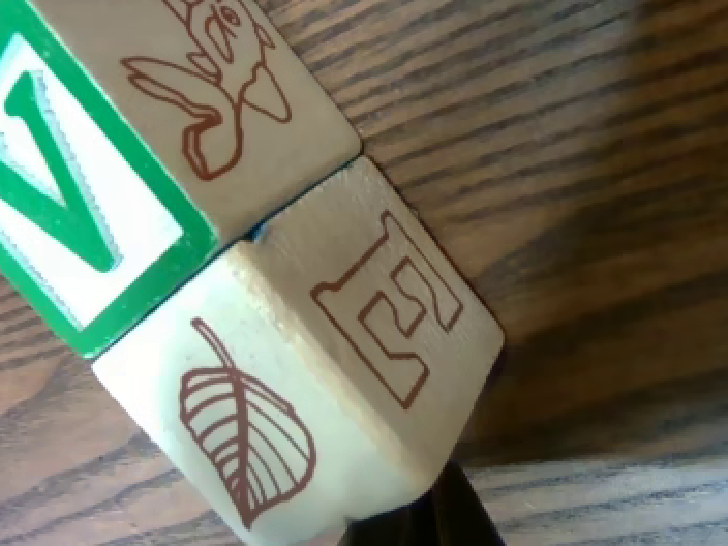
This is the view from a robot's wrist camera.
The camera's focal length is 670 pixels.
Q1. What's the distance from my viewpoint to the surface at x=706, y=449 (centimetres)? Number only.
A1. 8

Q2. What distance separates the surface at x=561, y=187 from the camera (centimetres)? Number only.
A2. 8

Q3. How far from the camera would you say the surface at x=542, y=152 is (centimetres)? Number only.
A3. 8

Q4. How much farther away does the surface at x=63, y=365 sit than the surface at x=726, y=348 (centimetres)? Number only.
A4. 6

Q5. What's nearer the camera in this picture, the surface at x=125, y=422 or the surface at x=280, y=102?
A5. surface at x=280, y=102

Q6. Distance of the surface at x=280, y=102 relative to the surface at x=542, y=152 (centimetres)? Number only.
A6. 3

